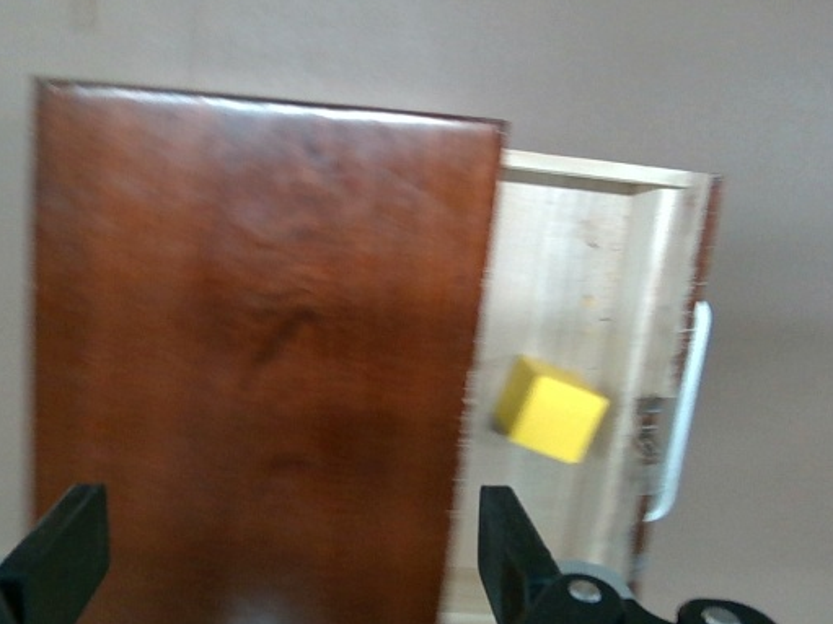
In the photo, the drawer near (590,261) is found to the right of the gripper.
To point straight at the drawer near (590,261), the robot's hand shifts in its camera picture up.
Seen from the gripper's frame, the fingertips reach the box near (266,342) by moving 3 centimetres to the left, 0 centimetres up and 19 centimetres forward.
The sideways correction needed to align the end effector with the yellow block near (551,411) is 15 centimetres to the right.
